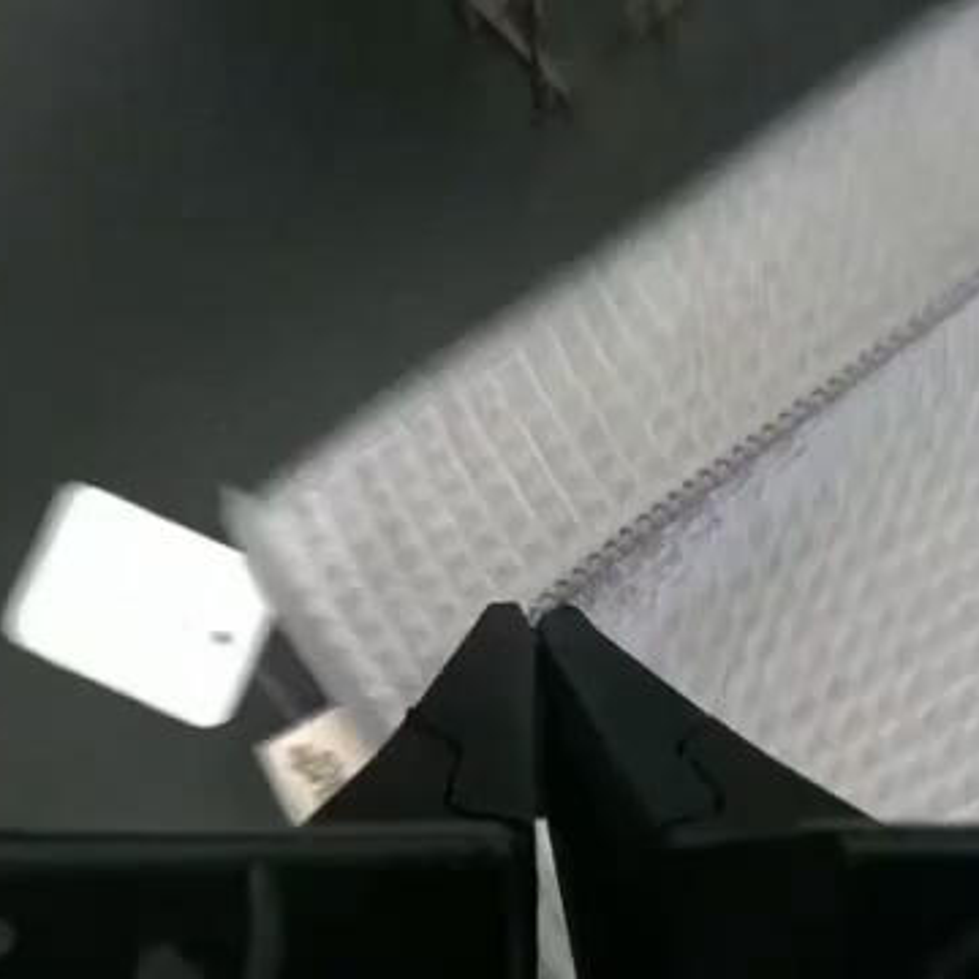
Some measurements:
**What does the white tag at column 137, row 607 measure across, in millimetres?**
It measures about 35 millimetres.

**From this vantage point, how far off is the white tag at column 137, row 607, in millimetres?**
Approximately 178 millimetres.

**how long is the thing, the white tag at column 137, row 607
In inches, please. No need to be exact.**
I'd guess 2 inches.

